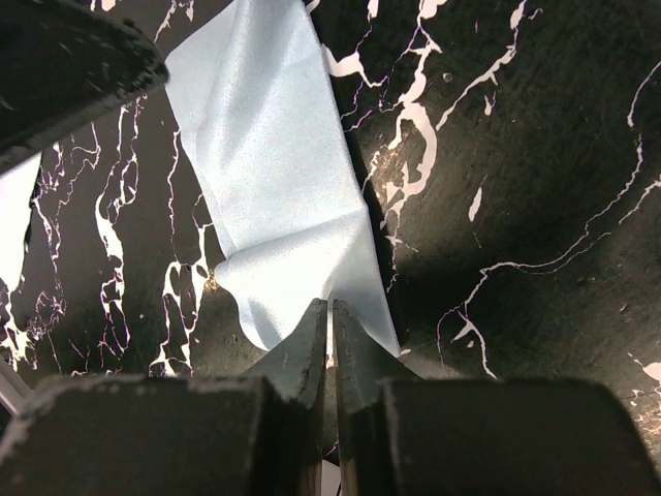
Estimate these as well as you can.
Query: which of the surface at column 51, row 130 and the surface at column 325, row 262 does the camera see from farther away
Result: The surface at column 325, row 262.
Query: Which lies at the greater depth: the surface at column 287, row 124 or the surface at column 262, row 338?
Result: The surface at column 262, row 338.
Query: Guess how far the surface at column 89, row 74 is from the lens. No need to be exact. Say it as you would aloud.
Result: One hundred one millimetres.
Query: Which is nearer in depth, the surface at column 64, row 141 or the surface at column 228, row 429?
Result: The surface at column 228, row 429.
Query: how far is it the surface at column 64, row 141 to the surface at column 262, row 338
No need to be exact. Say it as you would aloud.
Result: One hundred forty-seven millimetres.
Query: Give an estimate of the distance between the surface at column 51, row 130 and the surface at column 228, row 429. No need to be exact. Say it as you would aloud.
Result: One hundred one millimetres.
